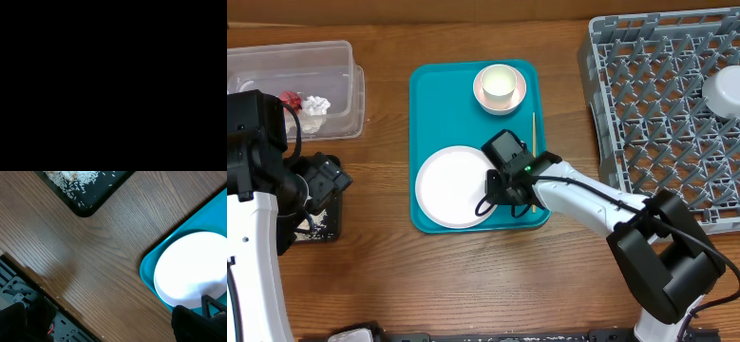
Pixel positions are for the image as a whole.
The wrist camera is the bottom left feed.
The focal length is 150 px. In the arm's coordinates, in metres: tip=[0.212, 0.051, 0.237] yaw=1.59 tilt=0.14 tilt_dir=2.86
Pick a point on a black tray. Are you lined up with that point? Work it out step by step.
Black tray: pixel (90, 199)
Going straight down, the gripper lands at: (95, 236)
Offset right in the picture ≈ -0.009 m
Offset up in the picture ≈ 0.073 m
Picture right, in the arm's axes = (cos(yaw), sin(yaw)) = (cos(1.59), sin(1.59)) = (-0.019, 1.000)
Picture up, in the arm's axes = (-sin(yaw), cos(yaw)) = (-1.000, -0.019)
Move = offset right × picture right + offset up × picture up = -0.009 × (-0.019, 1.000) + 0.073 × (-1.000, -0.019) = (-0.073, -0.010) m
Goal = tip + move = (0.212, 0.051) + (-0.073, -0.010) = (0.139, 0.041) m
Distance to move = √((-0.073)² + (-0.010)²) = 0.074 m
Lined up (within 0.02 m)? 0.074 ≥ 0.02, so no
